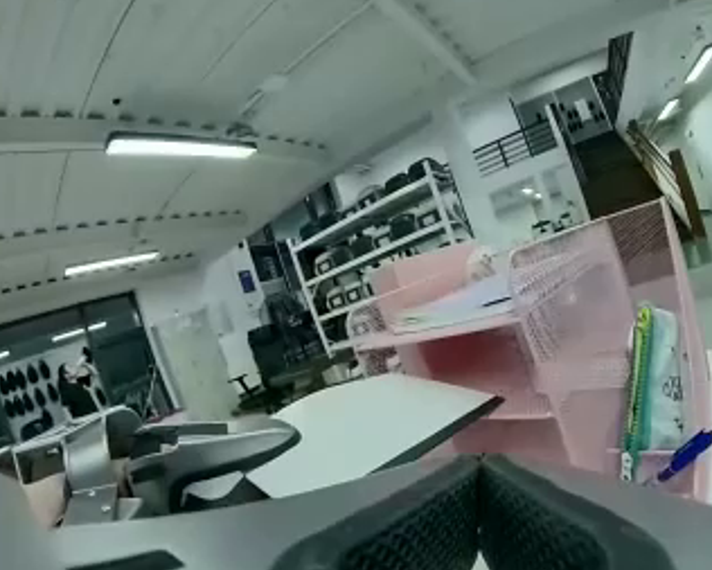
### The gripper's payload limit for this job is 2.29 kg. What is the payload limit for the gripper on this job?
2.29 kg

### what's the real distance the point at <273, 127> to the organizer located at <557, 312>
approx. 3.69 m

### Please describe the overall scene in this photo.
This is a tilted indoor view of a large, bright room with a white ceiling and long strip lights. A pink rack holding papers, a pouch and a pen stands in the foreground, near a white tabletop. Behind it are white shelves filled with dark items, and a staircase is at the upper right.

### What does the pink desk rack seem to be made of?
It seems to be made of painted metal mesh.

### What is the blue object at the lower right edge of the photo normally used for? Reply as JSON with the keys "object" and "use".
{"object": "pen", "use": "writing"}

